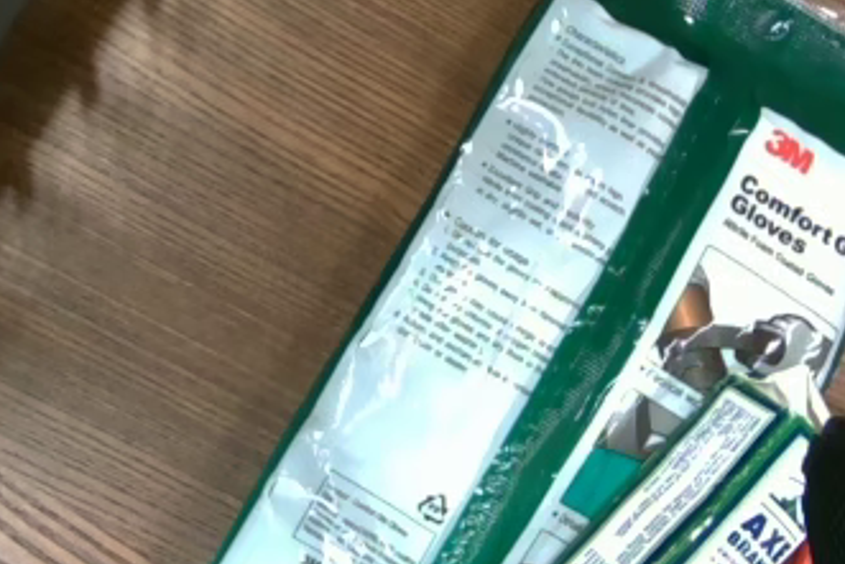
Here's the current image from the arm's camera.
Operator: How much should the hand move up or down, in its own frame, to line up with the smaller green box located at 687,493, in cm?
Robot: It's 9.8 centimeters down in the gripper's frame.
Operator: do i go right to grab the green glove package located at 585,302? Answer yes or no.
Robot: yes
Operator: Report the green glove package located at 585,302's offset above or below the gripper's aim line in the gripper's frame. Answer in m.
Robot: Go 0.064 meters down.
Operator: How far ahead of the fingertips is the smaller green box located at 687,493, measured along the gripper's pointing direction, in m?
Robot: 0.087 meters more.
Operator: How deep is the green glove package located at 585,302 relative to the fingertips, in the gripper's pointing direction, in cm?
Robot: Roughly 12.5 centimeters.
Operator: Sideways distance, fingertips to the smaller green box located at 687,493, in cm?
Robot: Something like 8.0 centimeters to the right.
